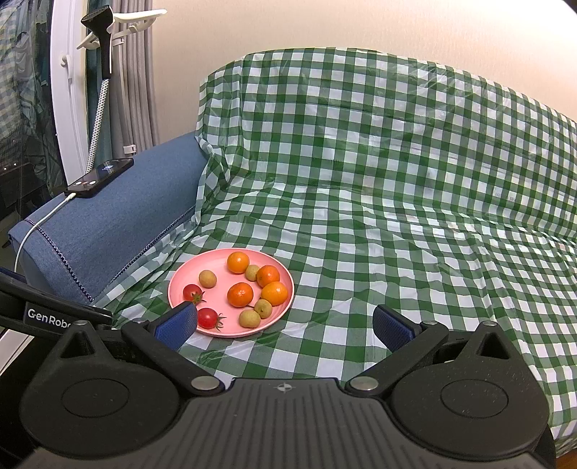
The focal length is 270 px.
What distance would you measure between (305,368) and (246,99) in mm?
702

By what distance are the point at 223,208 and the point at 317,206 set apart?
235mm

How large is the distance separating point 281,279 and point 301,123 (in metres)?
0.46

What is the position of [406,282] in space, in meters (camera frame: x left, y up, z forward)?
(-0.223, -0.076, 0.459)

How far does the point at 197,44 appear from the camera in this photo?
0.81m

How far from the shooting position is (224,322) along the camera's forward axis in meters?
0.37

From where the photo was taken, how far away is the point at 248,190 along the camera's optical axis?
0.73 m

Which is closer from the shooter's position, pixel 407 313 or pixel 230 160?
pixel 407 313

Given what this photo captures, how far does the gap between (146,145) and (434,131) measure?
107.9 cm

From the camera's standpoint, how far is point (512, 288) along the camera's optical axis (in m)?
0.42

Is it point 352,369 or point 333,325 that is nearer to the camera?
point 352,369

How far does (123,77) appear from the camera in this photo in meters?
0.66

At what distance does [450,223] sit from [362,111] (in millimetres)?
387

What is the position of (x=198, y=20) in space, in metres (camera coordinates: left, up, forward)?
(0.343, 0.868, 0.751)

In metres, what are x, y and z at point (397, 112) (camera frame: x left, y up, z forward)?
(-0.307, 0.353, 0.632)

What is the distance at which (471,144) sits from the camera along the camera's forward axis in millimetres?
607

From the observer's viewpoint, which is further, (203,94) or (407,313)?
(203,94)

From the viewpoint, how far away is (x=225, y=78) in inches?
26.91

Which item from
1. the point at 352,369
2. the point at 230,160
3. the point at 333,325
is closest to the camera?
the point at 352,369

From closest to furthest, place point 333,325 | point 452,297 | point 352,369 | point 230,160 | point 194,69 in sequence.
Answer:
point 352,369, point 333,325, point 452,297, point 230,160, point 194,69

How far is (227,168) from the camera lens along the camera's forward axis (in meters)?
0.68

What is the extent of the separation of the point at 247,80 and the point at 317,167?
1.112ft

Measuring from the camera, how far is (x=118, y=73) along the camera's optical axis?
2.060ft
